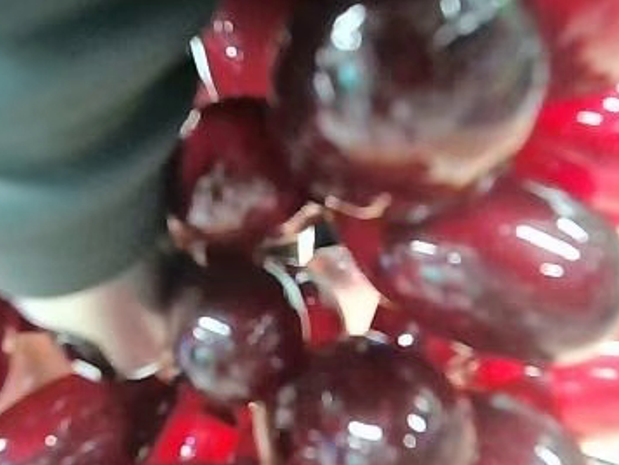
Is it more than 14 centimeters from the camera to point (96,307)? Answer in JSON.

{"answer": false}

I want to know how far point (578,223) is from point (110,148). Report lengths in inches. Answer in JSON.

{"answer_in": 2.2}

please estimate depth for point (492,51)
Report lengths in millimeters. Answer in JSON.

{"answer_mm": 55}

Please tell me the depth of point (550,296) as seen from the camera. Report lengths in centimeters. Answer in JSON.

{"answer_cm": 6.9}

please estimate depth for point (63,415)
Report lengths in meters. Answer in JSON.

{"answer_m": 0.083}

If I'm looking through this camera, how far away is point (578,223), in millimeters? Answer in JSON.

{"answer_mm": 70}

